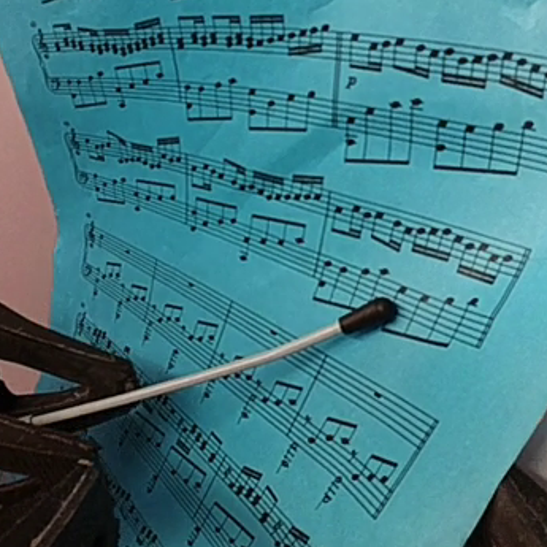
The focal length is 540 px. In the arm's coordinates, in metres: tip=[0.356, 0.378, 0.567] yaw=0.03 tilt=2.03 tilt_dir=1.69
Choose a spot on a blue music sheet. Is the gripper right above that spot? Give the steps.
Blue music sheet: at (330, 73)
Spot straight below the gripper: (291, 489)
Offset right in the image ≈ -0.005 m, ignoring height (the point only appears right of the landing spot because of the viewpoint)
Offset up in the image ≈ 0.026 m
Image right, in the arm's axes = (cos(yaw), sin(yaw)) = (cos(0.03), sin(0.03)) = (1.000, 0.030)
Image up, in the arm's axes = (-sin(yaw), cos(yaw)) = (-0.030, 1.000)
Move = offset right * image right + offset up * image up = -0.005 * (1.000, 0.030) + 0.026 * (-0.030, 1.000) = (-0.006, 0.026) m
Goal = tip + move = (0.356, 0.378) + (-0.006, 0.026) = (0.350, 0.404) m
Distance to move = sqrt((-0.006)^2 + 0.026^2) = 0.027 m
Lined up (within 0.02 m)? 0.027 >= 0.02, so no
